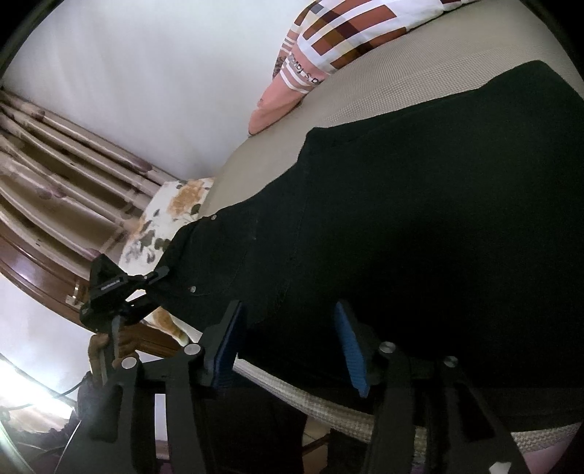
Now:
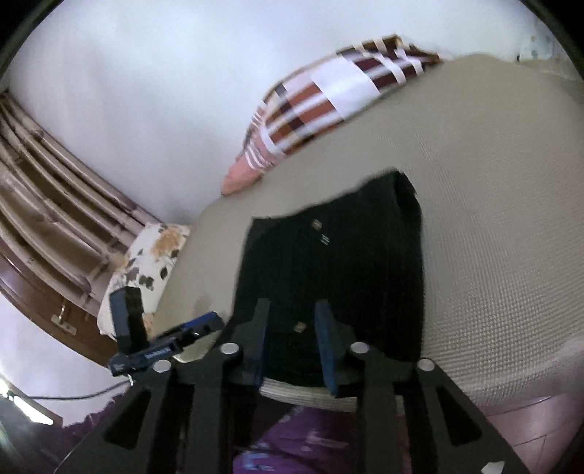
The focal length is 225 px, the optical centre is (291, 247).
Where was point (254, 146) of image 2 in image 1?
[293, 60]
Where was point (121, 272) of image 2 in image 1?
[135, 238]
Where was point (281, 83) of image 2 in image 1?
[316, 2]
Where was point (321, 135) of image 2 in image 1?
[379, 46]
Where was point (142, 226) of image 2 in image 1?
[159, 186]
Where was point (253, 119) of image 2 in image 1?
[283, 45]
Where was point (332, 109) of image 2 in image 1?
[392, 16]
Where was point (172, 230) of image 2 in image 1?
[192, 185]
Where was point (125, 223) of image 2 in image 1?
[139, 185]
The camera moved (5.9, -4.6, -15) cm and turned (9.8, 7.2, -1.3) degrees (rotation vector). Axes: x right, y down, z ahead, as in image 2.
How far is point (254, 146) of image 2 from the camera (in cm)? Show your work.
Match in image 1: (293, 60)
Lens distortion: too large to triangulate
Estimated depth ~ 54.7 cm
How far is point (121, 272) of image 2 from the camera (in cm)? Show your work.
Match in image 1: (135, 238)
Lens distortion: too large to triangulate
Estimated depth ~ 81.3 cm
